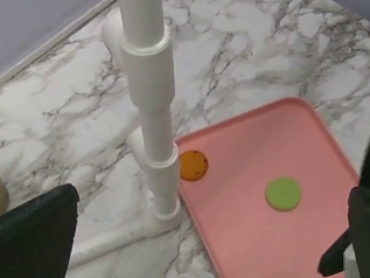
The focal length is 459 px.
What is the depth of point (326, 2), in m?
0.778
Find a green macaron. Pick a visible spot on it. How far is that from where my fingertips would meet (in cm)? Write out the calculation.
Where the fingertips would meet: at (211, 197), depth ≈ 14.9 cm
Green macaron: at (283, 193), depth ≈ 59.2 cm
Forward = object depth - fingertip depth = 59.2 - 14.9 = 44.3 cm
Right of the fingertips ≈ 7.2 cm
Down from the fingertips ≈ 5.1 cm
Distance = √(forward² + right² + down²) = √(44.3² + 7.2² + 5.1²) = 45.2 cm
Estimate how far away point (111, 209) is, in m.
0.575
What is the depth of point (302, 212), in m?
0.583
